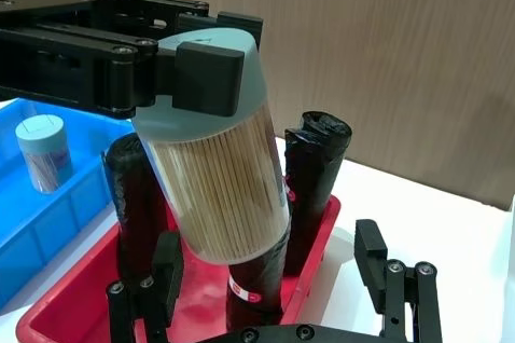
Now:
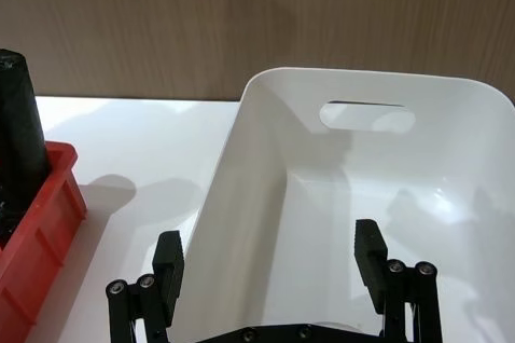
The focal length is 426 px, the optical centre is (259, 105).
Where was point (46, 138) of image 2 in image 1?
hidden
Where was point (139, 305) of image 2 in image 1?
on the gripper
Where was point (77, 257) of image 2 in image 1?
[316, 292]
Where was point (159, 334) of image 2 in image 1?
on the gripper
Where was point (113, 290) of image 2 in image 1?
on the gripper
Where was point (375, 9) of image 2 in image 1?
out of view
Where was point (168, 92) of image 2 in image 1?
[385, 164]
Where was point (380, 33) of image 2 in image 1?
out of view
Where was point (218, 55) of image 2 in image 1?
[448, 148]
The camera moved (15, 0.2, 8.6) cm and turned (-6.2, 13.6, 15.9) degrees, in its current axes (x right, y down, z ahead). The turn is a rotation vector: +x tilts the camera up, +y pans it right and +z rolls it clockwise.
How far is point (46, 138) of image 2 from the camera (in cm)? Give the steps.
In image 1: hidden, so can't triangulate
Depth by eye: about 47.8 cm
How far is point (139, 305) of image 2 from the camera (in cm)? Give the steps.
In image 1: it moves with the camera, so can't triangulate
Depth by eye: about 13.5 cm
